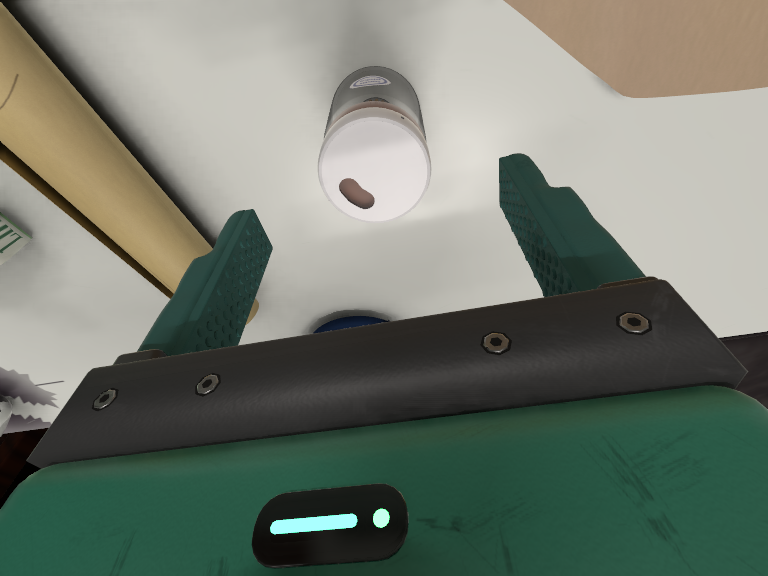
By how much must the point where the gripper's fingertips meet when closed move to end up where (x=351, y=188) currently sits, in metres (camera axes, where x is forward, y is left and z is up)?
(0.024, 0.012, 0.013)

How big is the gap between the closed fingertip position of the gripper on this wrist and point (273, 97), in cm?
12.7

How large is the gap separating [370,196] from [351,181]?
0.45 inches

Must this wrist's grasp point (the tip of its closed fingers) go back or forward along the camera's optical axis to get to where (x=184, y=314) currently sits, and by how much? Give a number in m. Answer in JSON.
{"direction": "back", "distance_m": 0.045}

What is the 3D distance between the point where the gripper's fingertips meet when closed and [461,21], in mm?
128

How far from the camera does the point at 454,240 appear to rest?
0.293 m

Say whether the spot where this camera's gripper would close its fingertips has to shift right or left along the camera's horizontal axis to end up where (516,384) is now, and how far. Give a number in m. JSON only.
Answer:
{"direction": "right", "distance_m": 0.022}

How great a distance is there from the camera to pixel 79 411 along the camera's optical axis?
6.8cm

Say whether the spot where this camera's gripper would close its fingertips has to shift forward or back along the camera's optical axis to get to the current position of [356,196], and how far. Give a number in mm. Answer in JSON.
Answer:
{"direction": "forward", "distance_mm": 27}

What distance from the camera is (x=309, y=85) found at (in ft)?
0.719

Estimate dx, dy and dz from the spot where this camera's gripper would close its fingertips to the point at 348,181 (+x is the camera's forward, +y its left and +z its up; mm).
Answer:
(22, 13, 16)

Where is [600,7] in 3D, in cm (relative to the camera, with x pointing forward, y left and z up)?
(19.6, -11.3, 14.7)

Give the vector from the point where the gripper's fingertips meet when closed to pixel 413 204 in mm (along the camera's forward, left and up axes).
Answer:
(27, -17, 7)

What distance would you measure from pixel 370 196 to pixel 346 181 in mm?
13

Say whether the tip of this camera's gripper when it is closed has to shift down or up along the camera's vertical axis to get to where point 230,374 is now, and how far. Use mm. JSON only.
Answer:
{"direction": "down", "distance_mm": 48}

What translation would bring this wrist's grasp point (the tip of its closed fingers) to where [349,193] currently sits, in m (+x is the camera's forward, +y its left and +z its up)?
(0.026, 0.013, 0.012)

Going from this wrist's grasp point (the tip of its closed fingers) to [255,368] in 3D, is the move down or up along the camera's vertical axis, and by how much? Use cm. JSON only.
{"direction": "down", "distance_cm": 4.7}

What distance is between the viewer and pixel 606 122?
23.5 cm

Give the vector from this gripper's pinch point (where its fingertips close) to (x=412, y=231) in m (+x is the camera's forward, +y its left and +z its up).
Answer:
(0.138, -0.025, 0.011)

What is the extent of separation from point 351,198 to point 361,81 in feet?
0.205
